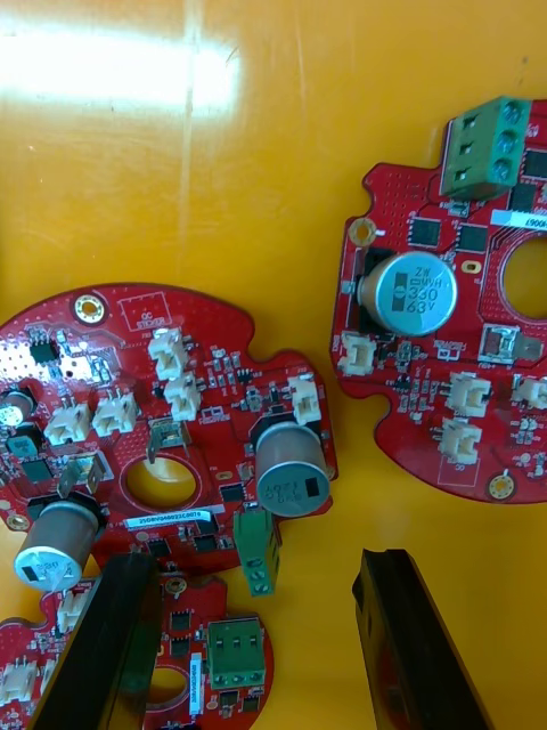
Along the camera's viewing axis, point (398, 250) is 4 in out.
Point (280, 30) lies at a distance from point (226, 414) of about 3 in.
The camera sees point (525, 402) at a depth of 4 in.
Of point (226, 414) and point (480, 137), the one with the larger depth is point (226, 414).
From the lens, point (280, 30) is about 4 in away.
